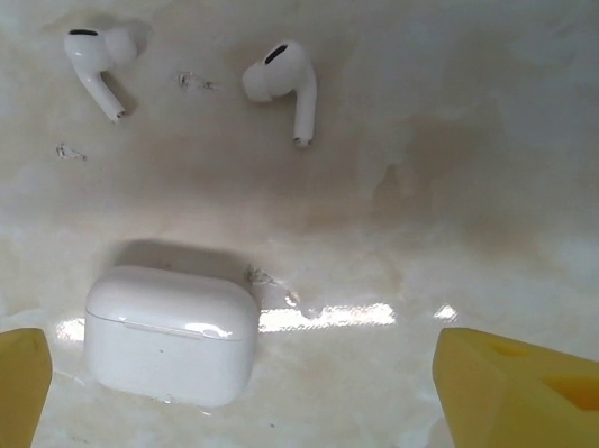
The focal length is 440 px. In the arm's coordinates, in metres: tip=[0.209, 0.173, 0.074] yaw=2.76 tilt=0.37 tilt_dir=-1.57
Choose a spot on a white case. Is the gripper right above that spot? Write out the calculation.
White case: pixel (170, 336)
Spot straight below the gripper: (266, 263)
Offset right in the image ~ -0.029 m
Offset up in the image ~ -0.018 m
Image right, in the arm's axes = (cos(yaw), sin(yaw)) = (cos(2.76), sin(2.76)) = (-0.928, 0.372)
Image up, in the arm's axes = (-sin(yaw), cos(yaw)) = (-0.372, -0.928)
Move = offset right * image right + offset up * image up = -0.029 * (-0.928, 0.372) + (-0.018) * (-0.372, -0.928) = (0.034, 0.006) m
Goal = tip + move = (0.209, 0.173) + (0.034, 0.006) = (0.243, 0.179) m
Distance to move = sqrt(0.034**2 + 0.006**2) = 0.035 m
Lined up (within 0.02 m)? 0.035 >= 0.02, so no
